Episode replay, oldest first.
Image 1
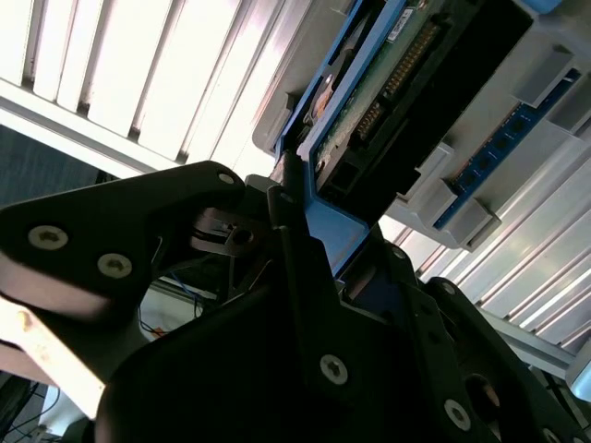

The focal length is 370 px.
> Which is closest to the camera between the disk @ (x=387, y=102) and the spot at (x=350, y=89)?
The nearer to the camera, of the disk @ (x=387, y=102) and the spot at (x=350, y=89), is the disk @ (x=387, y=102).
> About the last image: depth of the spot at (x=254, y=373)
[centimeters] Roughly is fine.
The camera is separated from the spot at (x=254, y=373) by 6cm.
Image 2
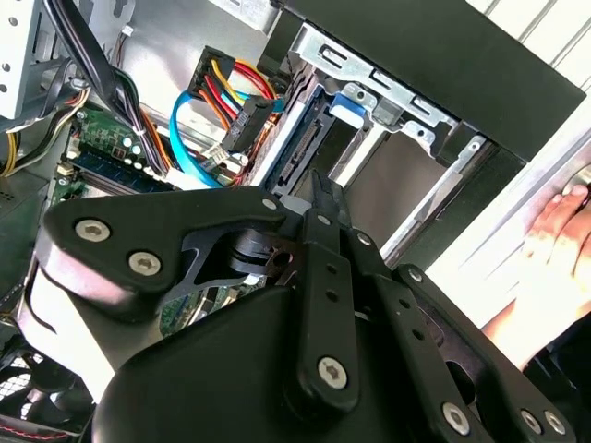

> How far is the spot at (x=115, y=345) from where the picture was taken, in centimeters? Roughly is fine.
The range from the camera to the spot at (x=115, y=345) is 7cm.
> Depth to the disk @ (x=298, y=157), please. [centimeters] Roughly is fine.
Looking through the camera, the disk @ (x=298, y=157) is about 19cm away.
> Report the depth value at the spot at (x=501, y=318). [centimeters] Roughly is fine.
From where the picture was taken, the spot at (x=501, y=318) is about 45cm away.
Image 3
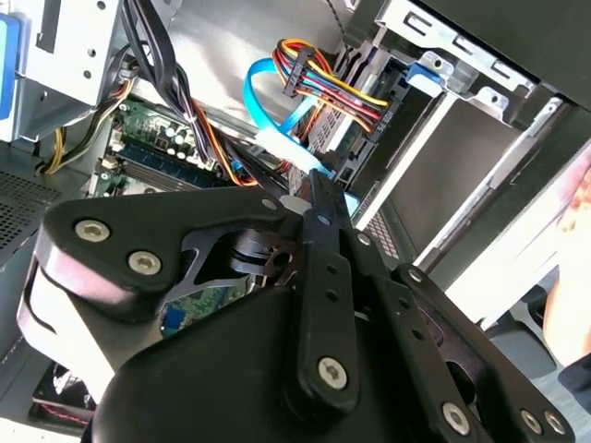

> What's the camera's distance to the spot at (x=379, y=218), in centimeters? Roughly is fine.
The range from the camera to the spot at (x=379, y=218) is 31cm.
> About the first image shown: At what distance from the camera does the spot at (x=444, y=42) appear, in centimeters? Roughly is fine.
The spot at (x=444, y=42) appears at a camera distance of 10cm.
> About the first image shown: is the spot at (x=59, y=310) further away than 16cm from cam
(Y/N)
N
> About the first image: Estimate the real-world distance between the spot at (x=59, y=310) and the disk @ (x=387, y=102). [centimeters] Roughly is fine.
distance from the spot at (x=59, y=310) to the disk @ (x=387, y=102) is roughly 10cm
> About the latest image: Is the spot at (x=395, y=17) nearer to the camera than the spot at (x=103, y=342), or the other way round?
Of the spot at (x=103, y=342) and the spot at (x=395, y=17), the shallower in depth is the spot at (x=103, y=342).
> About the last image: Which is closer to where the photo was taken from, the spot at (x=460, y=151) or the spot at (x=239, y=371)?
Out of the spot at (x=460, y=151) and the spot at (x=239, y=371), closest to the camera is the spot at (x=239, y=371).
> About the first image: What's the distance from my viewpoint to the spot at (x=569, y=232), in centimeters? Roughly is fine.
The spot at (x=569, y=232) is at a depth of 32cm.
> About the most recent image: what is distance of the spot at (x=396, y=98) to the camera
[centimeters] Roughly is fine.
The spot at (x=396, y=98) is at a depth of 18cm.
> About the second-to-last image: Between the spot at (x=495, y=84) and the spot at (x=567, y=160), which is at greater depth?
Of the spot at (x=495, y=84) and the spot at (x=567, y=160), the one farther from the camera is the spot at (x=567, y=160).
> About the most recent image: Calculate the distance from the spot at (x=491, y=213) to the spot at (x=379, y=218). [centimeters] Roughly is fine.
The actual distance between the spot at (x=491, y=213) and the spot at (x=379, y=218) is close to 12cm.
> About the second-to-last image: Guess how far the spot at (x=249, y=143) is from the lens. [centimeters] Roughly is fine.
From the lens, the spot at (x=249, y=143) is about 15cm away.
